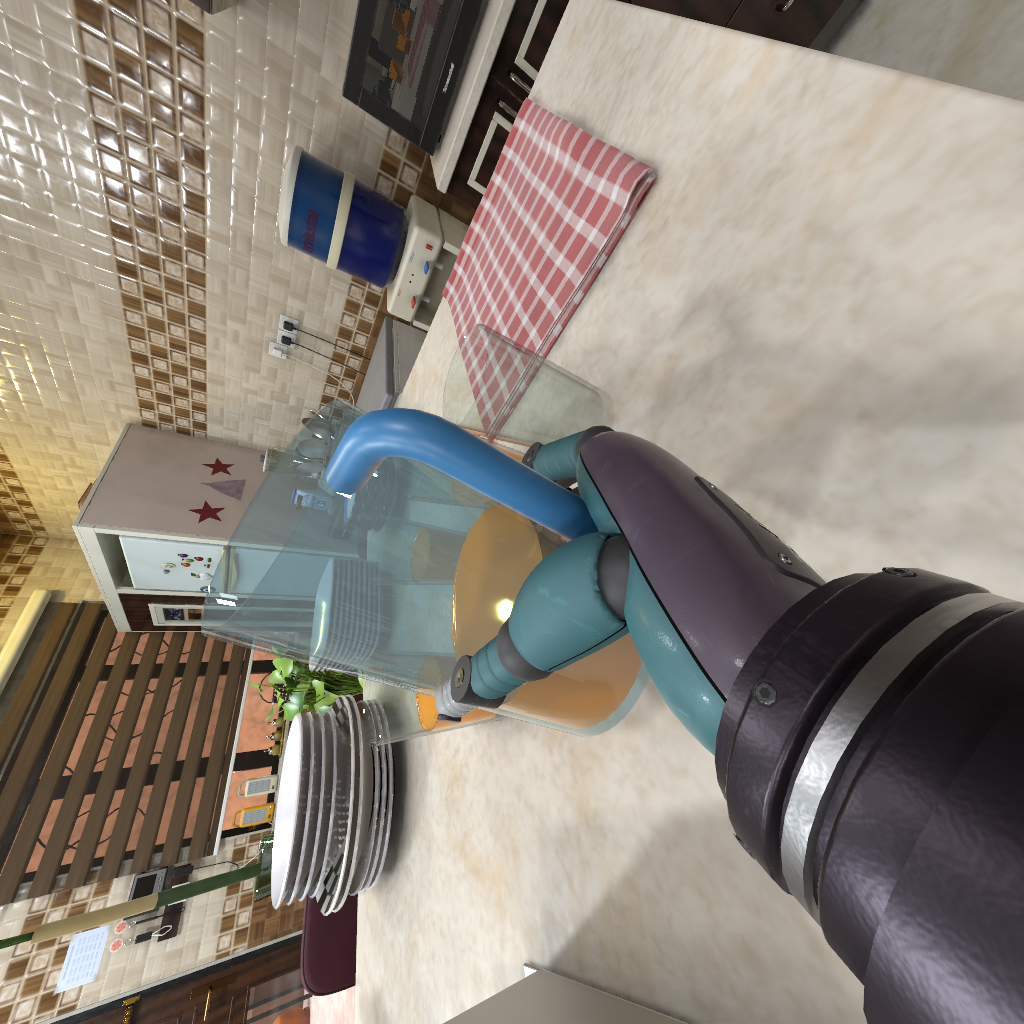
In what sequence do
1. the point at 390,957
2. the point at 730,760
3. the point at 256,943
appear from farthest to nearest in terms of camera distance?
the point at 256,943 → the point at 390,957 → the point at 730,760

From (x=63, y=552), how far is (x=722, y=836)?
4.437 meters

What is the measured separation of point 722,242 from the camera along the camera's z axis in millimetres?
244

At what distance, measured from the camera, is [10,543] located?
110.38 inches

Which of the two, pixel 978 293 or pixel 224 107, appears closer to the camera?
pixel 978 293

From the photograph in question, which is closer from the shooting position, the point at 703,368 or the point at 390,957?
the point at 703,368

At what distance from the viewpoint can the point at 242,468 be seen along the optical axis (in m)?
2.486

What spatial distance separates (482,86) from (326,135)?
825 millimetres

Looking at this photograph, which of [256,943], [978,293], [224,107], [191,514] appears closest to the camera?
[978,293]

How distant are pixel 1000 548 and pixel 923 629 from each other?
137 millimetres

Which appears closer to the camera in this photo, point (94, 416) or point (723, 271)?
point (723, 271)

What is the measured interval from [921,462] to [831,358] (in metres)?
0.062

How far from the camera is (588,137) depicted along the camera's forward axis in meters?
0.389

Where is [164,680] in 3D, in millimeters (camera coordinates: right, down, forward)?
(-2510, 1217, 2798)

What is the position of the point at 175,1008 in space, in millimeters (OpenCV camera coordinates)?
(-1911, 2820, 2200)

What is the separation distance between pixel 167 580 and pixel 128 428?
928mm

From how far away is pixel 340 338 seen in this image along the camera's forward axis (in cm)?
211.3

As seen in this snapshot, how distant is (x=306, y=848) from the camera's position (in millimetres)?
453

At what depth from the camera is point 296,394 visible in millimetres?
2338

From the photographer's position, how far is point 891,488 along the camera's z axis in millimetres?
158

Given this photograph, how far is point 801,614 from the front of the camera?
64mm

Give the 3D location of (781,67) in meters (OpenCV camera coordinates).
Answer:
(0.159, -0.263, 0.229)

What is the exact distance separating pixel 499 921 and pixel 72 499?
386.3 centimetres
